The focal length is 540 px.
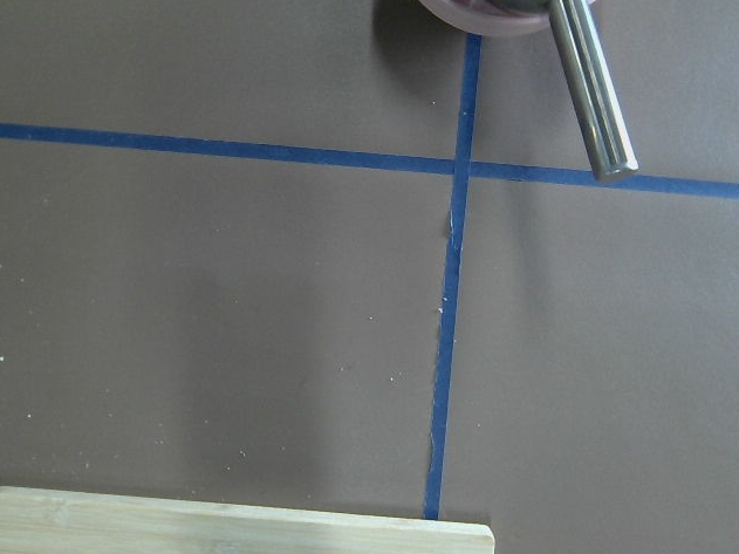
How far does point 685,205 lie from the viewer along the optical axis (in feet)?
1.170

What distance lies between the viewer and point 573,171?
357mm

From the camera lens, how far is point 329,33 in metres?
0.358

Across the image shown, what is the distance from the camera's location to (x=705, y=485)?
0.359m

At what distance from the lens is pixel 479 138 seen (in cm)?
35.7

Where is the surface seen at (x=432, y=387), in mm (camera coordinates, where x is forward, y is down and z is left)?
(360, 73, -42)

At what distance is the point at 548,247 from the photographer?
1.174 ft

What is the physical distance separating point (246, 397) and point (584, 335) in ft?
0.751

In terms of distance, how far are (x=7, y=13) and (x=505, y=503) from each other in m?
0.467

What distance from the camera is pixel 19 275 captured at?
1.191ft

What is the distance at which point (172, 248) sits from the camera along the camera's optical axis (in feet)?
1.186

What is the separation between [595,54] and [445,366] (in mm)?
204

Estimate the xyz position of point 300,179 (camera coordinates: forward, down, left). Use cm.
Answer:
(35.9, -6.5, 4.6)

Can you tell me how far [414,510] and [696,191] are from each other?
0.282 meters

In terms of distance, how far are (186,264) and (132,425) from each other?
114 mm

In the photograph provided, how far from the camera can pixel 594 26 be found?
9.96 inches

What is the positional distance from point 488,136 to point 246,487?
284 millimetres

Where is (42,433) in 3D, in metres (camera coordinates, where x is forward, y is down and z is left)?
(0.364, 0.106, 0.220)
